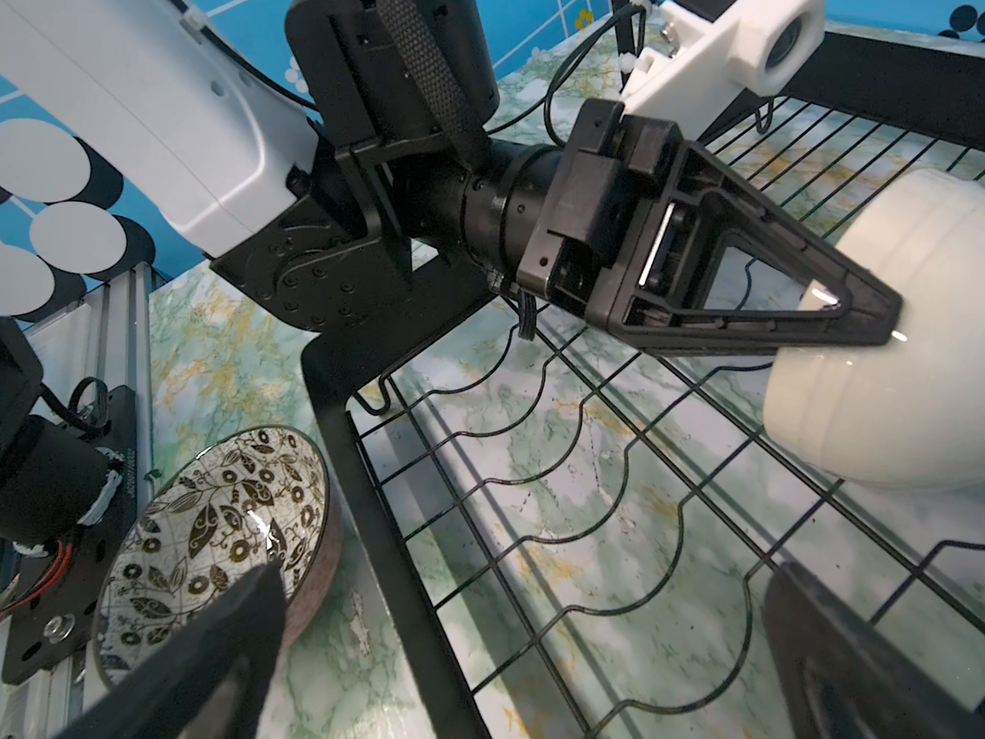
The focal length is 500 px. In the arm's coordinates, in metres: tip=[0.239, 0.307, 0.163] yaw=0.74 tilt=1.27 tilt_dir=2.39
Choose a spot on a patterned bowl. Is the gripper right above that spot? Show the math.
Patterned bowl: pixel (247, 508)
Going straight down, the gripper lands at: (600, 723)
Gap right in the picture: about -0.195 m
Gap up in the picture: about 0.098 m
Picture right, in the arm's axes = (cos(yaw), sin(yaw)) = (cos(0.74), sin(0.74)) = (0.738, 0.674)
Picture up, in the arm's axes = (-sin(yaw), cos(yaw)) = (-0.674, 0.738)
Move = gap right * picture right + gap up * picture up = -0.195 * (0.738, 0.674) + 0.098 * (-0.674, 0.738) = (-0.210, -0.059) m
New position = tip + move = (0.239, 0.307) + (-0.210, -0.059) = (0.029, 0.248) m
Distance to move = sqrt((-0.210)^2 + (-0.059)^2) = 0.218 m
Lined up (within 0.02 m)? 0.218 >= 0.02, so no
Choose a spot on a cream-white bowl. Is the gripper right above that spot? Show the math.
Cream-white bowl: pixel (925, 412)
Going straight down, the gripper lands at: (600, 723)
Gap right in the picture: about 0.121 m
Gap up in the picture: about 0.061 m
Picture right, in the arm's axes = (cos(yaw), sin(yaw)) = (cos(0.74), sin(0.74)) = (0.738, 0.674)
Picture up, in the arm's axes = (-sin(yaw), cos(yaw)) = (-0.674, 0.738)
Move = gap right * picture right + gap up * picture up = 0.121 * (0.738, 0.674) + 0.061 * (-0.674, 0.738) = (0.048, 0.127) m
New position = tip + move = (0.239, 0.307) + (0.048, 0.127) = (0.287, 0.434) m
Distance to move = sqrt(0.048^2 + 0.127^2) = 0.136 m
Lined up (within 0.02 m)? 0.136 >= 0.02, so no
